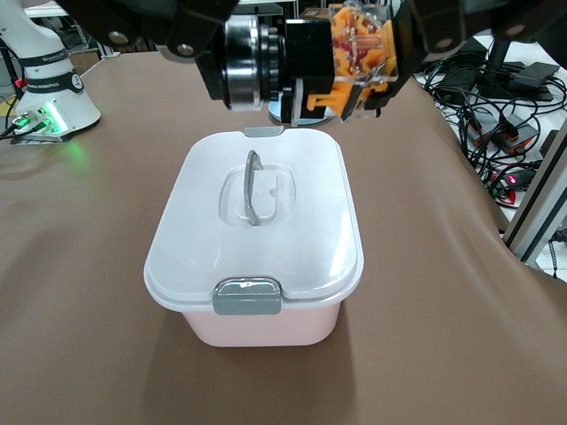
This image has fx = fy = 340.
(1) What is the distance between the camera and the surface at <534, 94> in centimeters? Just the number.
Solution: 94.3
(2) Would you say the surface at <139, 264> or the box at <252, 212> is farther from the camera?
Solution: surface at <139, 264>
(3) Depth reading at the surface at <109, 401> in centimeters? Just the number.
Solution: 41.1
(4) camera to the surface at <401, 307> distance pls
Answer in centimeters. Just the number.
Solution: 48.0
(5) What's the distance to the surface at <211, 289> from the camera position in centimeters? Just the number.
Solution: 33.8
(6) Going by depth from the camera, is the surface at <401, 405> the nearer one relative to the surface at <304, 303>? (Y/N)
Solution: N
